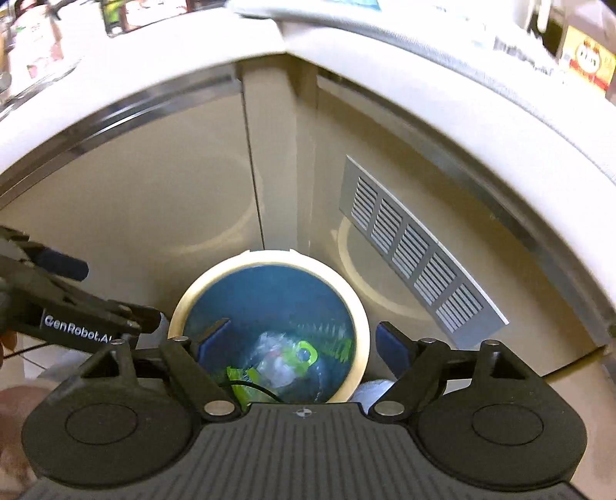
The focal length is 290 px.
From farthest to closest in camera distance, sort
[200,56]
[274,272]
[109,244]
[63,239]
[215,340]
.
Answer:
[274,272] > [109,244] > [63,239] > [200,56] > [215,340]

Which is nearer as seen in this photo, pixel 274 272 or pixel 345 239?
pixel 345 239

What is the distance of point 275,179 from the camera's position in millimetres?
422

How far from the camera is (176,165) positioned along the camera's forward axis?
312 millimetres

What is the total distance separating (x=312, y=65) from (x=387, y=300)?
295 millimetres

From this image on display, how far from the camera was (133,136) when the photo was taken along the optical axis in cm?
25.0

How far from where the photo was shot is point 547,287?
0.143 metres

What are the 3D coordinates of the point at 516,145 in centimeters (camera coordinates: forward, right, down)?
(11.3, 11.0, -5.9)

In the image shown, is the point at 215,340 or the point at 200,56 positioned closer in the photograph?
the point at 215,340

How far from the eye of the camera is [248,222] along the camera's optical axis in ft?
1.515

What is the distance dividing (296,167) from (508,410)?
42.0 cm

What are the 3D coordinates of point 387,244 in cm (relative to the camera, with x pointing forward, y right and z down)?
(30.7, 8.8, -1.5)

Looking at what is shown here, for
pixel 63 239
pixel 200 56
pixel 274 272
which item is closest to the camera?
pixel 200 56

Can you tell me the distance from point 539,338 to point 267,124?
1.228 feet

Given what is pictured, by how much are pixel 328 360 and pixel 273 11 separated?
1.938ft

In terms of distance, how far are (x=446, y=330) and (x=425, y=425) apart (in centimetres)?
25.0

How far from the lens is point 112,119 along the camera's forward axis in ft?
0.718

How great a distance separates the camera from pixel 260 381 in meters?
0.565

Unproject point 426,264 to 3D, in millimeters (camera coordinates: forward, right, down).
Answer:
(260, 115, 6)

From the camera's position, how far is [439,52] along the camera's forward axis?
13.4 cm

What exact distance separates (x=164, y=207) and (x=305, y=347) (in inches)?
16.49

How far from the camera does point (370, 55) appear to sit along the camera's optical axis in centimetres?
16.7

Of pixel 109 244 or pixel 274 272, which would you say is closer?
pixel 109 244
